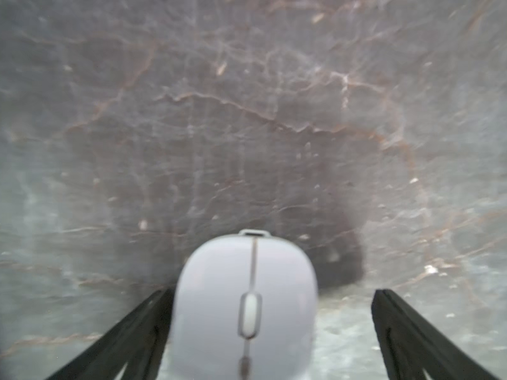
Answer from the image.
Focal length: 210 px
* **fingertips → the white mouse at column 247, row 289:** 20 mm
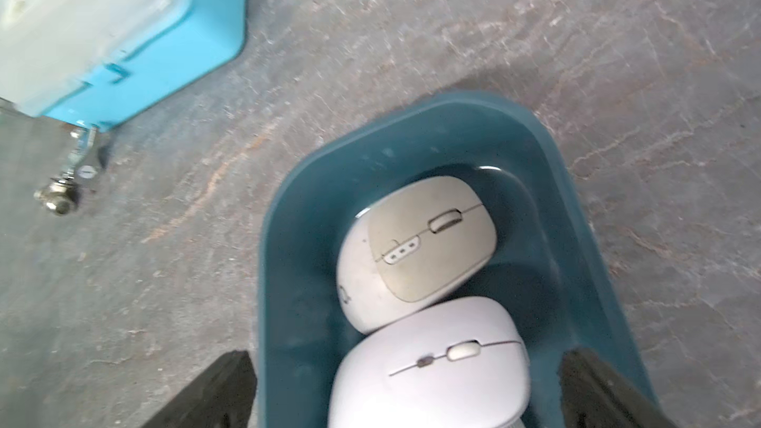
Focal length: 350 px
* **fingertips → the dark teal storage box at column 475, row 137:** 131 mm
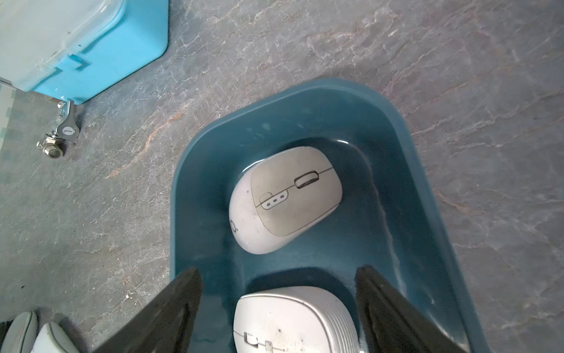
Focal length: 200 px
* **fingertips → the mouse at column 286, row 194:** 62 mm
